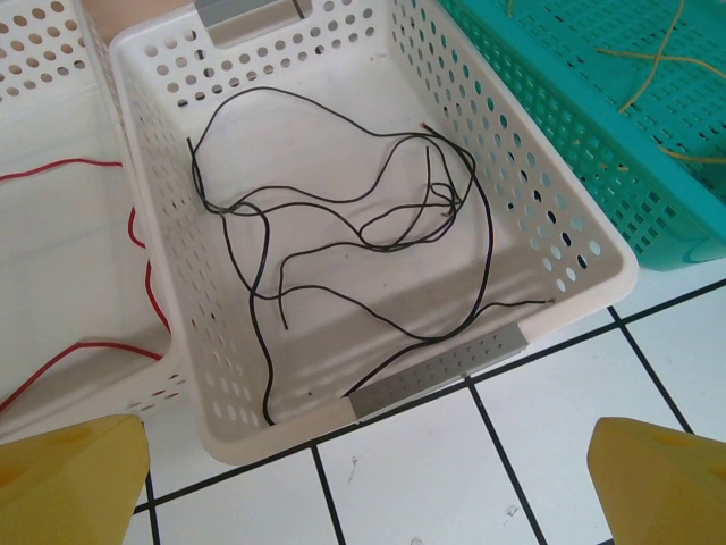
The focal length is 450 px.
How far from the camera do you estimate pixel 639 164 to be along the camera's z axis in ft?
0.658

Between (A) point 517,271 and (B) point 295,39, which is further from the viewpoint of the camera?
(B) point 295,39

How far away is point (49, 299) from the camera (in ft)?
1.041

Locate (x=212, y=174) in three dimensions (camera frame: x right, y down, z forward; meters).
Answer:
(-0.114, -0.078, 0.346)

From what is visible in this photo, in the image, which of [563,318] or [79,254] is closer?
[563,318]

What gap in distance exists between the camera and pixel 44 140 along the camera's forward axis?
1.245 ft

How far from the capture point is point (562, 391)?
260mm

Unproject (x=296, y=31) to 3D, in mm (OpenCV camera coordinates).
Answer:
(-49, -187, 342)

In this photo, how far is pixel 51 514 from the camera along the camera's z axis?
0.221 feet

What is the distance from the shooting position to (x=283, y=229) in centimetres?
32.0

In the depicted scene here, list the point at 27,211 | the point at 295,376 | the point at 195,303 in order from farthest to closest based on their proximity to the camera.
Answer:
the point at 27,211, the point at 295,376, the point at 195,303

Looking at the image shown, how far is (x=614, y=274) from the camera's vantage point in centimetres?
20.3

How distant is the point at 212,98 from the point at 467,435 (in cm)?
31.3

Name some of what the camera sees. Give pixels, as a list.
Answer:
- black cable (374, 239)
- red cable (70, 160)

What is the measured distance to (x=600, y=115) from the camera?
0.211 m

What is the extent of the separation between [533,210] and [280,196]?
17.6 centimetres

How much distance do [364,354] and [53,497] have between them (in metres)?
0.217

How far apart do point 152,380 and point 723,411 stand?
11.87 inches
